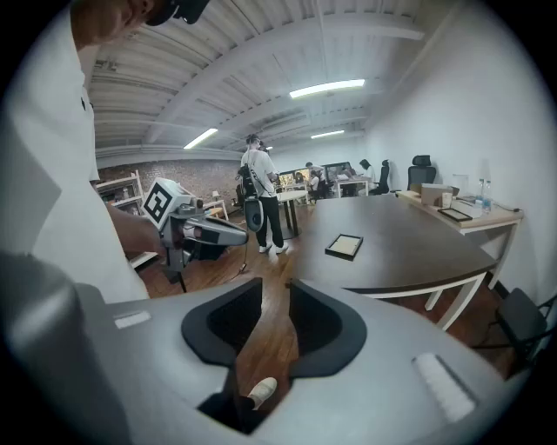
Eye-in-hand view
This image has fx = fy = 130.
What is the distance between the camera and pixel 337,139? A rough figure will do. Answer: Approximately 456 cm.
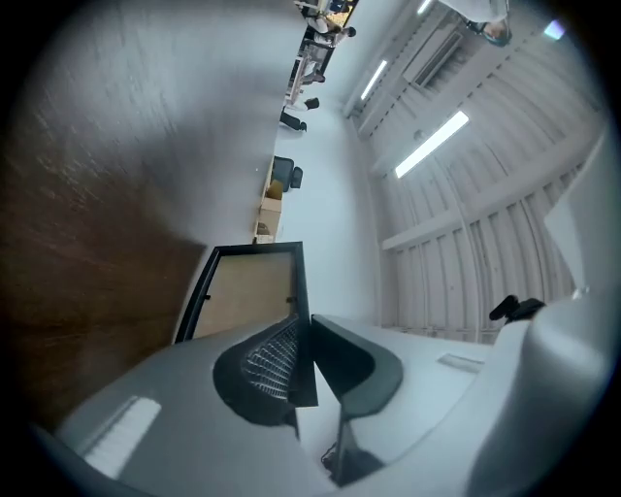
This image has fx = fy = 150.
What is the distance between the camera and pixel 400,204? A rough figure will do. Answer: Approximately 226 cm.
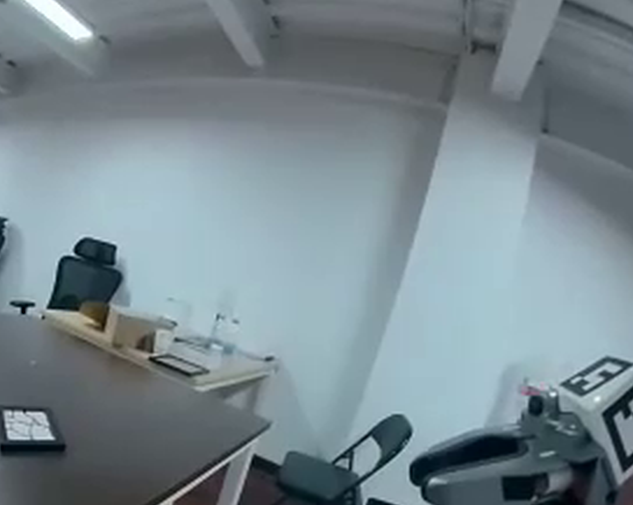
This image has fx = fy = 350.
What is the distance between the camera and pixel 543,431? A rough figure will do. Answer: Approximately 24 cm.
